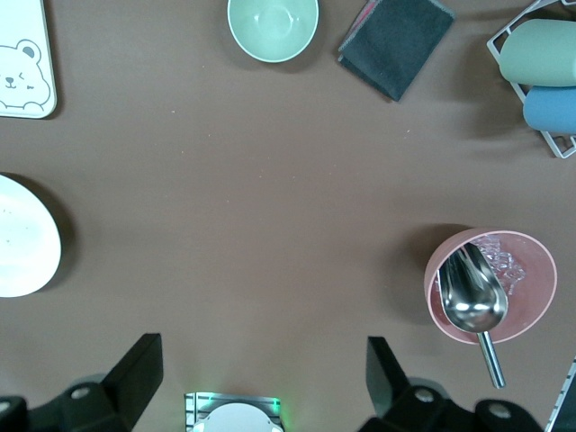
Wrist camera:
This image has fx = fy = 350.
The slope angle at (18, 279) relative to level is 18°.
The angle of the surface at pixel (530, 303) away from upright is 22°.
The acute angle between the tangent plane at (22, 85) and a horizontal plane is 0°.
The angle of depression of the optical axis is 73°.
